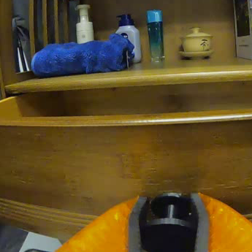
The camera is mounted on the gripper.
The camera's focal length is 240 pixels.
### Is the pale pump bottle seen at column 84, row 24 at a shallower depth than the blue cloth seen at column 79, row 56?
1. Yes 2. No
2

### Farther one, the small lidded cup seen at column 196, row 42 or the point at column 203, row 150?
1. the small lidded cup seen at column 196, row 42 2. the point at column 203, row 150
1

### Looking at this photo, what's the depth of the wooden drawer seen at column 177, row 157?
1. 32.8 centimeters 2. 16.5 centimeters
2

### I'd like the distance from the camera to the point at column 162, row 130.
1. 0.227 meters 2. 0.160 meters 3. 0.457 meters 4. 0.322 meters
2

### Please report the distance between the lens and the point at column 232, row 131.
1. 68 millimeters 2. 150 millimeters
2

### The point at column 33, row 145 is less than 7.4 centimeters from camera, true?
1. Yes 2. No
2

